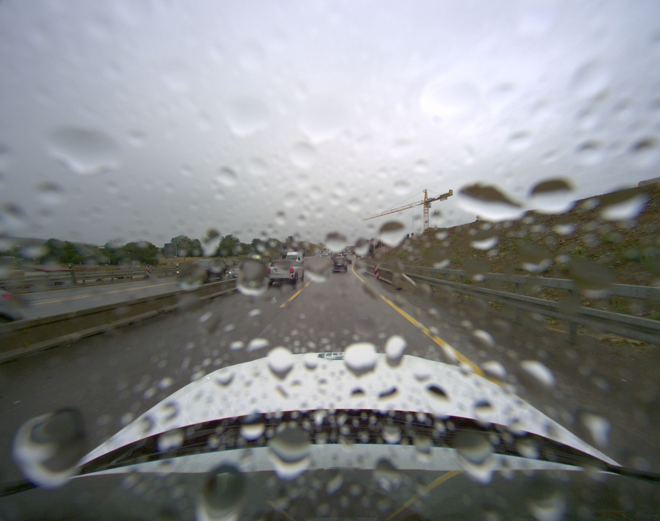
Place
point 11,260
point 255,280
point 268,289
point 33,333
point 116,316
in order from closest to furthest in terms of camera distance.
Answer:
point 33,333 < point 116,316 < point 268,289 < point 255,280 < point 11,260

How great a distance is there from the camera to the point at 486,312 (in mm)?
7218

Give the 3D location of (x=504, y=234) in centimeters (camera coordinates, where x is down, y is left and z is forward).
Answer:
(-180, -1241, 1808)

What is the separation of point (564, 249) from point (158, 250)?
1137 inches

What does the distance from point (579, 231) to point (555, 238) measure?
982mm

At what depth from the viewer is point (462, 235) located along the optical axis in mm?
24322

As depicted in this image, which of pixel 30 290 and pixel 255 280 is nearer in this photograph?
pixel 30 290

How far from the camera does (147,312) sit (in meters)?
6.75

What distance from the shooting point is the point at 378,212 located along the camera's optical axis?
1642 centimetres

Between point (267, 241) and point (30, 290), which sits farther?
point (267, 241)

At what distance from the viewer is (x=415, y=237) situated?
41391mm

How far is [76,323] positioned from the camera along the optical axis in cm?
493

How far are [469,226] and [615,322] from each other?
82.1 ft

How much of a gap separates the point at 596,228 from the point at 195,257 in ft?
74.8

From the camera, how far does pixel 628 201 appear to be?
1178 centimetres

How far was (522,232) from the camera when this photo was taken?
53.0 ft

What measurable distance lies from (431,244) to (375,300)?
16.2 metres

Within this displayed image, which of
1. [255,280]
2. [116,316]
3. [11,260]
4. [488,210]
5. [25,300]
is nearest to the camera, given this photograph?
[25,300]

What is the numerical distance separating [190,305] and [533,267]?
14.6m

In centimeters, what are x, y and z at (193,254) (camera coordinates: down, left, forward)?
(-30, 982, 1724)

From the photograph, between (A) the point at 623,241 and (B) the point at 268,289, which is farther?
(B) the point at 268,289

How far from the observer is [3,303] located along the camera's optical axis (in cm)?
444

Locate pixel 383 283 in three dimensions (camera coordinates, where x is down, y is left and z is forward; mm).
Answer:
(1598, -3260, 16409)
